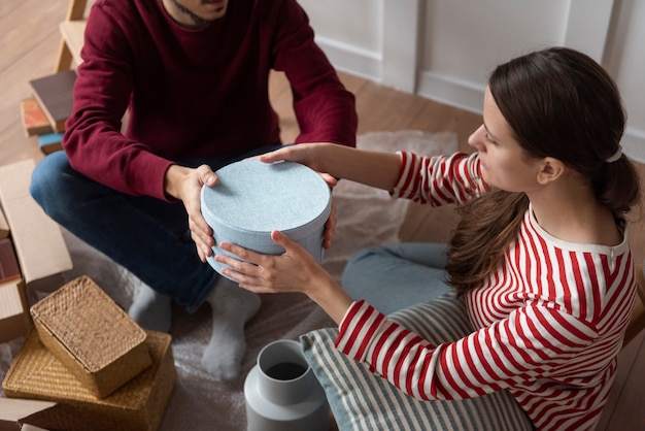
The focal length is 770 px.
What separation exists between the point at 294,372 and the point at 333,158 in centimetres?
44

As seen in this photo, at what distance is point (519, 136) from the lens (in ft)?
3.42

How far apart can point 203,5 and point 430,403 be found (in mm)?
824

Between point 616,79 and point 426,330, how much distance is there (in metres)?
1.07

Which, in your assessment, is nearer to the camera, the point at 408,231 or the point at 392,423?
the point at 392,423

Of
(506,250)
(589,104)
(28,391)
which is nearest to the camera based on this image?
(589,104)

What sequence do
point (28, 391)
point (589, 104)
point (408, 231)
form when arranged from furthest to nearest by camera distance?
1. point (408, 231)
2. point (28, 391)
3. point (589, 104)

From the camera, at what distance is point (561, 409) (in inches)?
50.8

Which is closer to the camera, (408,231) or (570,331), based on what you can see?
(570,331)

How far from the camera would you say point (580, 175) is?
1.08 m

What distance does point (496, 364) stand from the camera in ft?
3.67

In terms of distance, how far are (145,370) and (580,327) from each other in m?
0.87

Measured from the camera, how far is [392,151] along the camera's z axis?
7.29 feet

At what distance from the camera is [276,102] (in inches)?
95.3

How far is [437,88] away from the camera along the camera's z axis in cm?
238

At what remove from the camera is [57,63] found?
2.41 metres

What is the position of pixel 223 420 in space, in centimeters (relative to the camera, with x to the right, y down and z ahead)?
(-21, 43, 160)

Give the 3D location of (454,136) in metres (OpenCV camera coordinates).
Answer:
(0.39, -0.23, 2.26)

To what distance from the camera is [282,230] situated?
1.14 metres

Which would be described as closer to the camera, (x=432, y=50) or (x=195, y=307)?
(x=195, y=307)

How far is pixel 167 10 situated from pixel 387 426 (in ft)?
2.89

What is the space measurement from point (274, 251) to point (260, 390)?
400 mm

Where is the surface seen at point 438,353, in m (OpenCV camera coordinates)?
(0.18, 0.21, 1.17)
